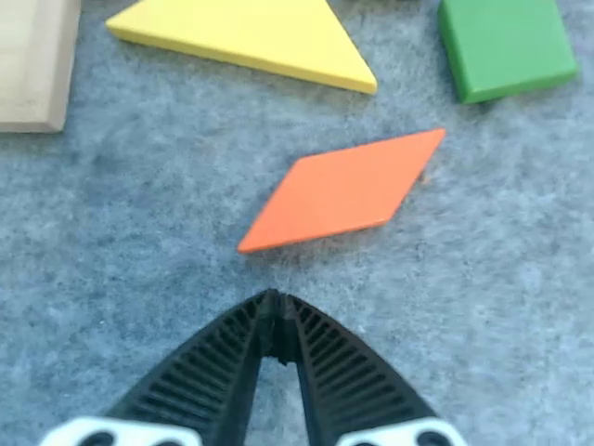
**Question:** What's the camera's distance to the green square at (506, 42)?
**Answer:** Estimated at 13 centimeters.

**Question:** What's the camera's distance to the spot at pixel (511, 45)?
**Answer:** Estimated at 13 centimeters.

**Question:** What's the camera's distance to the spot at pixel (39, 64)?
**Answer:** Estimated at 14 centimeters.

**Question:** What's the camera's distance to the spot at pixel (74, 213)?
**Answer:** Estimated at 14 centimeters.

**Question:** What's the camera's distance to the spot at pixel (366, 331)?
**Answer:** Estimated at 13 centimeters.

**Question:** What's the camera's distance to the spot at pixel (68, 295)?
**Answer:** Estimated at 14 centimeters.

